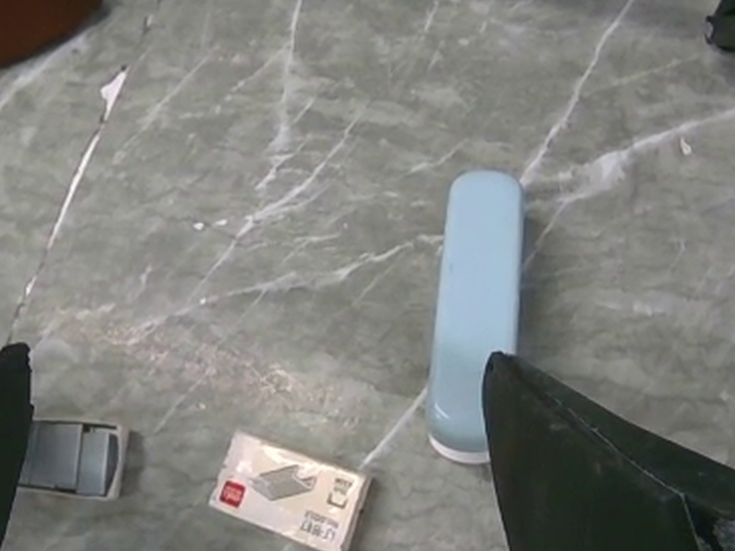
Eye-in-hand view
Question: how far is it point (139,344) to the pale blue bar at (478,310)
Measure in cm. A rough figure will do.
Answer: Approximately 15 cm

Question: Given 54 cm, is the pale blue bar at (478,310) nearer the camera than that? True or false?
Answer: True

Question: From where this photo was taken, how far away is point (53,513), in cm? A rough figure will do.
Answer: Approximately 32 cm

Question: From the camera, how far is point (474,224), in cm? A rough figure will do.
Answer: Approximately 30 cm

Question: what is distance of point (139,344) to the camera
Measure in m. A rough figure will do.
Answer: Approximately 0.34 m

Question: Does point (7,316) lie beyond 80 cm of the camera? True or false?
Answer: False

